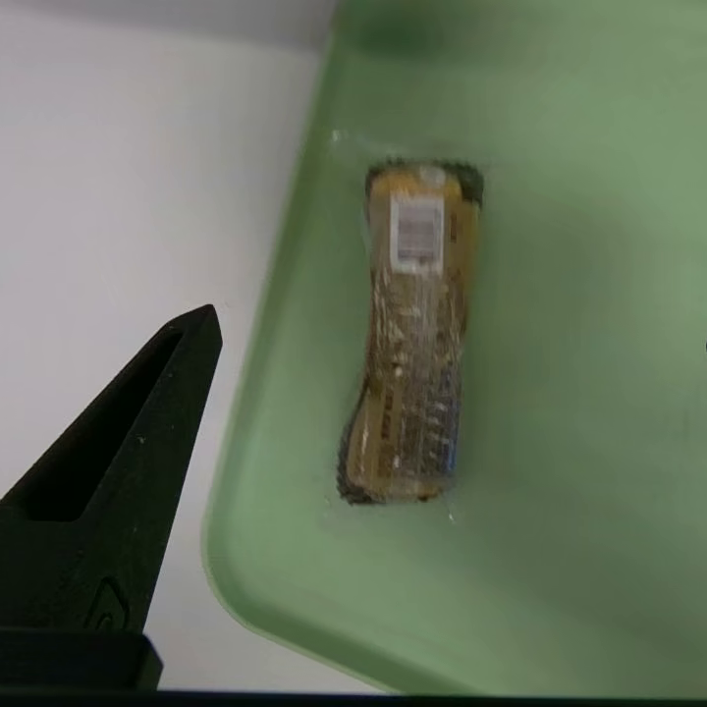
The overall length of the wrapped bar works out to 0.115 meters.
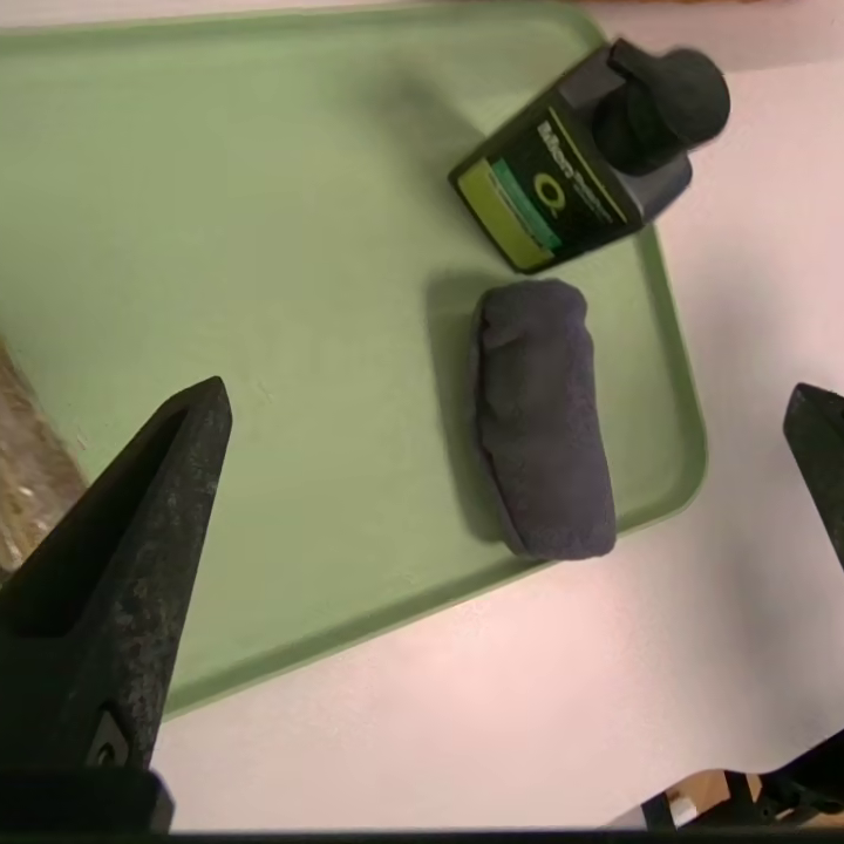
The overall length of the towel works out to 0.123 meters.
